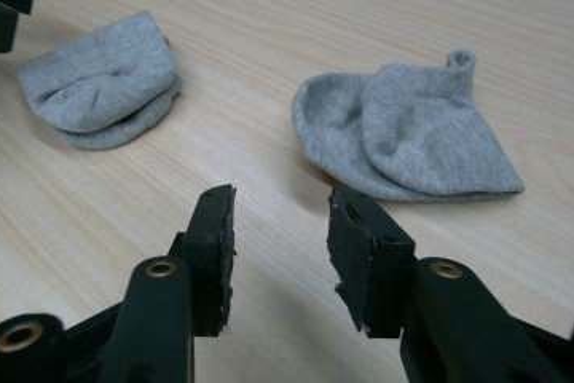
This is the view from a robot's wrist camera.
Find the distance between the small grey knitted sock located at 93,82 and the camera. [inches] Somewhere near 6.8 inches.
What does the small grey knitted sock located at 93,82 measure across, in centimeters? Approximately 6.9 centimeters.
